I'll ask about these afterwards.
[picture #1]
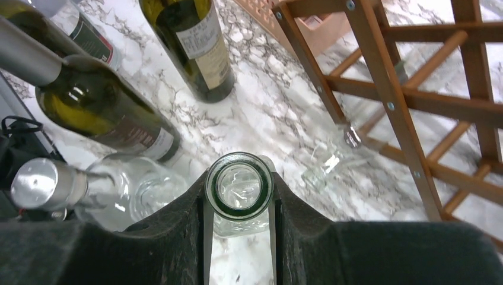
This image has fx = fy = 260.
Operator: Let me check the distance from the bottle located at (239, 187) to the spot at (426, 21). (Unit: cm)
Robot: Looks like 50.5 centimeters.
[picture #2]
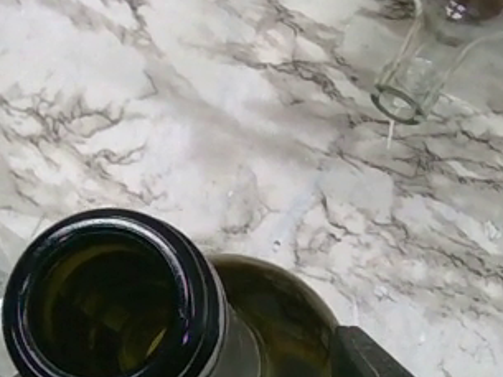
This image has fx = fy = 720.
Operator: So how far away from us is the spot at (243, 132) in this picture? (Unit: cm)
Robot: Looks like 41.8 centimeters.
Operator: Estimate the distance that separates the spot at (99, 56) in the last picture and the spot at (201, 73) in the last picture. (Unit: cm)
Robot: ~6.5 centimeters
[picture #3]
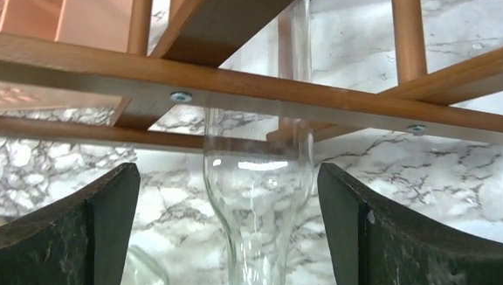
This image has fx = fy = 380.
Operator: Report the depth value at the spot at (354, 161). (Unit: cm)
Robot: 25.5 centimeters.
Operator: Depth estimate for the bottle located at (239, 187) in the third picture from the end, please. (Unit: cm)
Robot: About 12.2 centimeters from the camera.
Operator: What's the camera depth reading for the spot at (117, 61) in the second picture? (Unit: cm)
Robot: 44.2 centimeters.
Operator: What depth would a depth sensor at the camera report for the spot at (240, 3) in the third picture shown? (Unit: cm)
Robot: Roughly 8.8 centimeters.
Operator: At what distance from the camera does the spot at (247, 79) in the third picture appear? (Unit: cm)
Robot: It's about 12.9 centimeters away.
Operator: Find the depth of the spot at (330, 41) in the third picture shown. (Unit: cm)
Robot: The depth is 27.8 centimeters.
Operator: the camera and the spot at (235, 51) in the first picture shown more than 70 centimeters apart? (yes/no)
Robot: no
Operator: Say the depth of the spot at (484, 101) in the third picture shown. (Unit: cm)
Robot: Estimated at 23.4 centimeters.
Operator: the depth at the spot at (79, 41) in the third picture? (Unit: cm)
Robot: Looks like 27.0 centimeters.
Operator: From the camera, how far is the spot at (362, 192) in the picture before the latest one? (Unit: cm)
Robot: The spot at (362, 192) in the picture before the latest one sits about 39.9 centimeters away.
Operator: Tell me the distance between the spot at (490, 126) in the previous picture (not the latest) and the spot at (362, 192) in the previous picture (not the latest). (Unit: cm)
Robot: The distance is about 8.2 centimeters.
